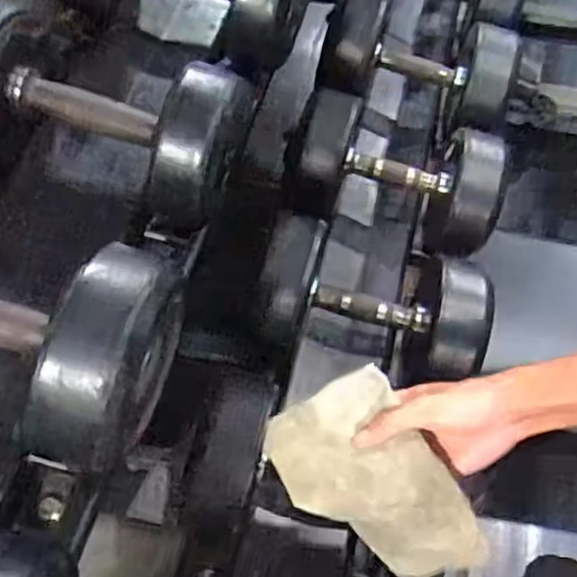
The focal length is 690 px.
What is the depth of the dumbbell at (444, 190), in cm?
94.5
